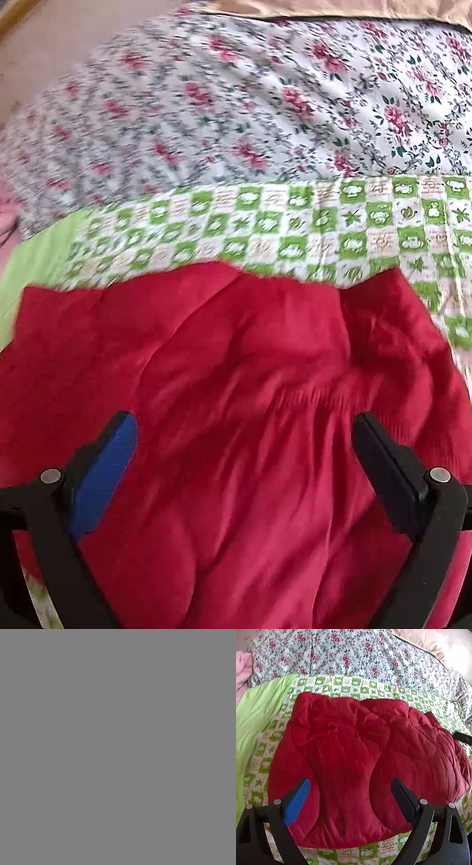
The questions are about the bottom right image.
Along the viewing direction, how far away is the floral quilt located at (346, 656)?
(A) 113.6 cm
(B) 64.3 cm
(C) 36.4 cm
(C) 36.4 cm

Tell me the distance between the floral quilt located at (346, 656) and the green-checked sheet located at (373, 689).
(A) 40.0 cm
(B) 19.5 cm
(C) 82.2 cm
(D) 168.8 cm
(B) 19.5 cm

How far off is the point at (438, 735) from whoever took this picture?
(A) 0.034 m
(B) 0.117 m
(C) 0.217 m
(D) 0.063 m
(C) 0.217 m

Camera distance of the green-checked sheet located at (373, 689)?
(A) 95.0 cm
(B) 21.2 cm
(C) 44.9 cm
(C) 44.9 cm

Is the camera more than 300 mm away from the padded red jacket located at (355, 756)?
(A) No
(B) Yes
(A) No

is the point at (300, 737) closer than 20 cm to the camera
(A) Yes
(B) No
(A) Yes

